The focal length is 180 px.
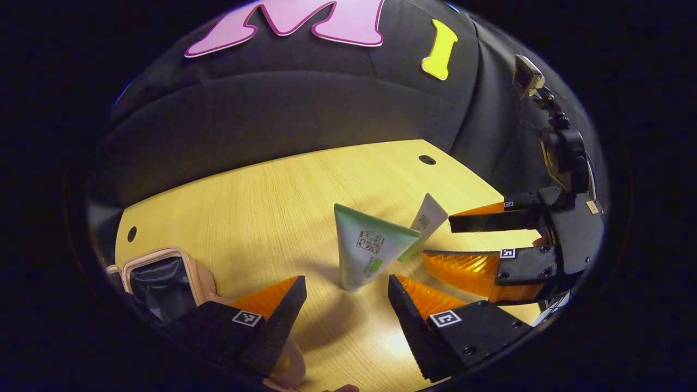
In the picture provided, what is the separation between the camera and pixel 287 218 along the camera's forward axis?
266 millimetres

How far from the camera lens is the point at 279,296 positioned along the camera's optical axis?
0.098 metres

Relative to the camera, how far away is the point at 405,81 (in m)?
0.323

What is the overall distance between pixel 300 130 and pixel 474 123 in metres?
0.759

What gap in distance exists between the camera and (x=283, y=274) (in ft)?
0.643

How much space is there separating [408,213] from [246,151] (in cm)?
34.9

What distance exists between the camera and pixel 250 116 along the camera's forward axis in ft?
0.807

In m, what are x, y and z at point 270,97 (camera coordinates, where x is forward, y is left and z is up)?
(0.236, 0.136, 0.205)

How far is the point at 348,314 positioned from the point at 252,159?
36.5 centimetres

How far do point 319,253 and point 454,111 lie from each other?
72.5 cm

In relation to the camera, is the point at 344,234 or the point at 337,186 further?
the point at 337,186

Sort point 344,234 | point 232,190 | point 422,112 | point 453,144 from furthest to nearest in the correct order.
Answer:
point 453,144, point 422,112, point 232,190, point 344,234

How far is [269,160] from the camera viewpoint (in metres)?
0.355

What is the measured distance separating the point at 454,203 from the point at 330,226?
280mm

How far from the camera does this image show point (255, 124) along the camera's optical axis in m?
0.266

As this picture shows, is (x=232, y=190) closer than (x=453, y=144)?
Yes

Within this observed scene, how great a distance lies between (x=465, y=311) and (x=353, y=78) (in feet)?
1.342

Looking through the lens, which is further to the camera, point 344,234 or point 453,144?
point 453,144

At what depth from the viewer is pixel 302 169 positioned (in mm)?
360

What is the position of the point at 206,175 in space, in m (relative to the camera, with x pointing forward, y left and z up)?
(0.291, 0.318, 0.063)

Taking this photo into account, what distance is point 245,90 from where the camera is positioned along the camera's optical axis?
19.8 cm

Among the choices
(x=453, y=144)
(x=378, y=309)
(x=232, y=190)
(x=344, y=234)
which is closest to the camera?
(x=344, y=234)

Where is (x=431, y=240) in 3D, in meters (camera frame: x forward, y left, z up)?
(0.263, -0.141, -0.079)
